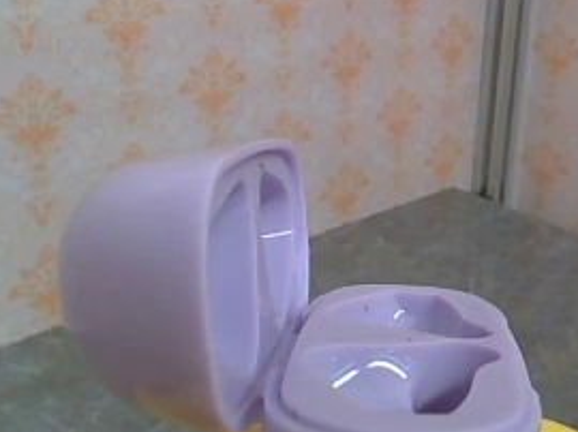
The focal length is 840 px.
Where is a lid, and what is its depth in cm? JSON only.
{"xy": [187, 249], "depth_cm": 7.0}
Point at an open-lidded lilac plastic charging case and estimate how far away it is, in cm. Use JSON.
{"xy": [390, 394], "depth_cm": 7.2}
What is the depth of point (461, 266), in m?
0.73
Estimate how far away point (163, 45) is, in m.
0.62
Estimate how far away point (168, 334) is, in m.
0.07
